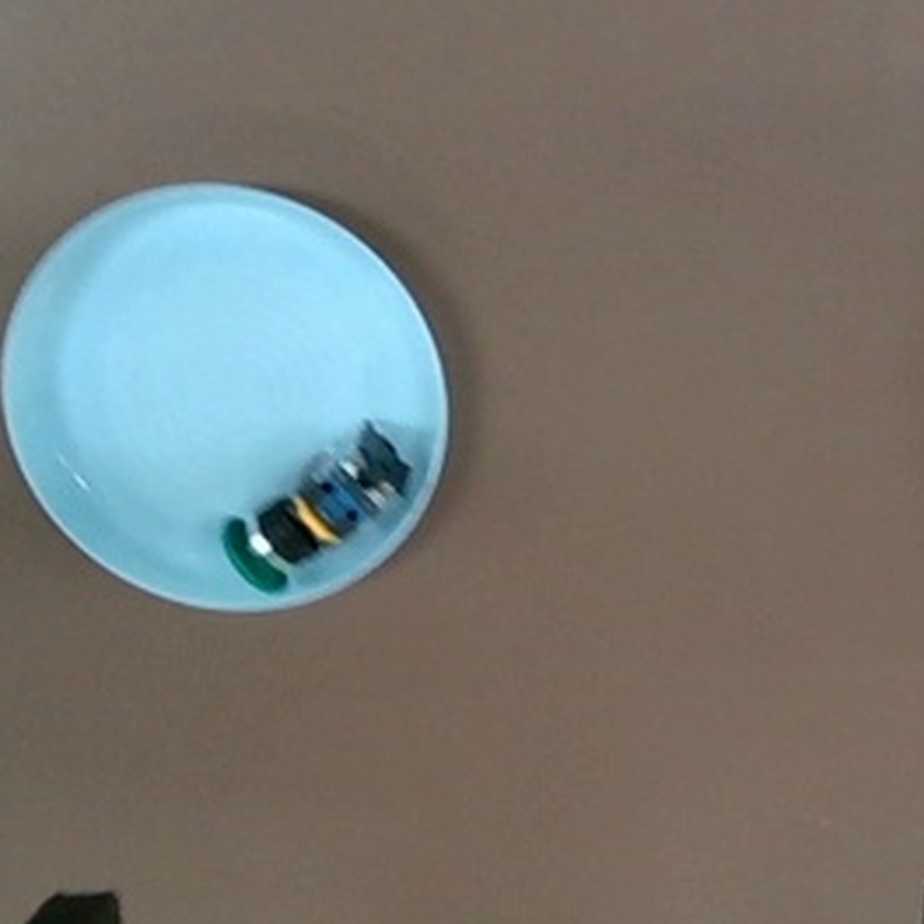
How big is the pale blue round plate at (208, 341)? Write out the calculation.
Real size ~ 18.8 cm
Edge pixels: (63, 237), (385, 558)
Size in the image = sqrt((385 - 63)**2 + (558 - 237)**2) = 455 px
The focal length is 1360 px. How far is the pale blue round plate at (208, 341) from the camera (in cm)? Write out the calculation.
Distance = focal length * real size / size in the image = 1360 * 18.8 / 455 = 56.2 cm
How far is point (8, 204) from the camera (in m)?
0.562
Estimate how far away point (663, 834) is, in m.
0.649
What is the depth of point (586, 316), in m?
0.579
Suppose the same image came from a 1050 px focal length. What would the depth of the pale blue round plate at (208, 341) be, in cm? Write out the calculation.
Distance = focal length * real size / size in the image = 1050 * 18.8 / 455 = 43.4 cm
